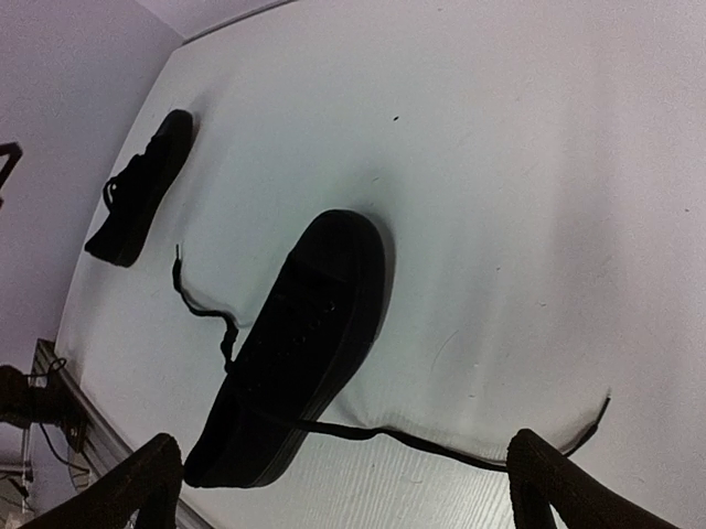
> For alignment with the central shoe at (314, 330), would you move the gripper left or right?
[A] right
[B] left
[B]
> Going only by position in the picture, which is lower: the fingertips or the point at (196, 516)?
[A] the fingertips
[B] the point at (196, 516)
[B]
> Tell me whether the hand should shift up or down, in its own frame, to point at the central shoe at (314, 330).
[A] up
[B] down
[B]
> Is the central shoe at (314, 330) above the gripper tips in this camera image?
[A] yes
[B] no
[A]
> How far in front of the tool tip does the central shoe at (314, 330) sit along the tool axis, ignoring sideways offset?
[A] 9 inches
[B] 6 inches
[B]
